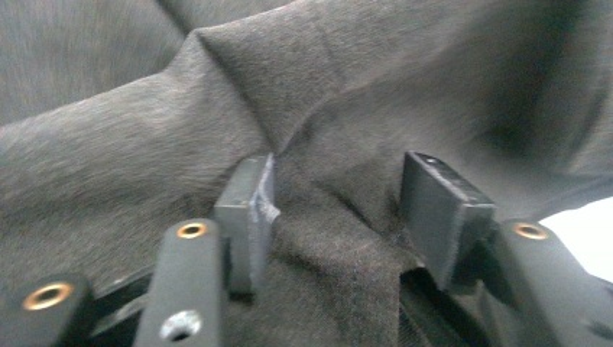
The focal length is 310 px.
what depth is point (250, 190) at Approx. 0.087 metres
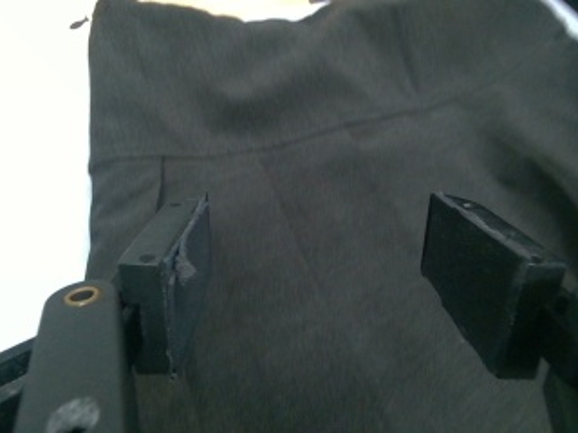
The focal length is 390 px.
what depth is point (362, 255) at Approx. 0.209 metres
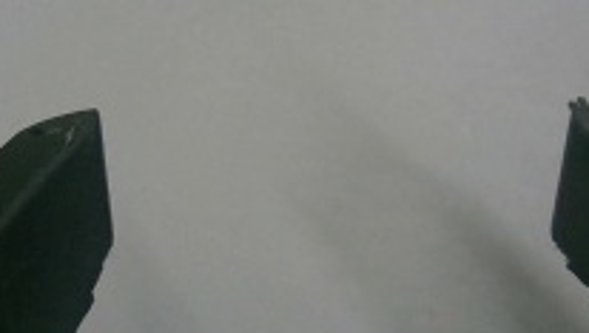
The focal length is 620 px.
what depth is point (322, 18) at Approx. 0.182 metres
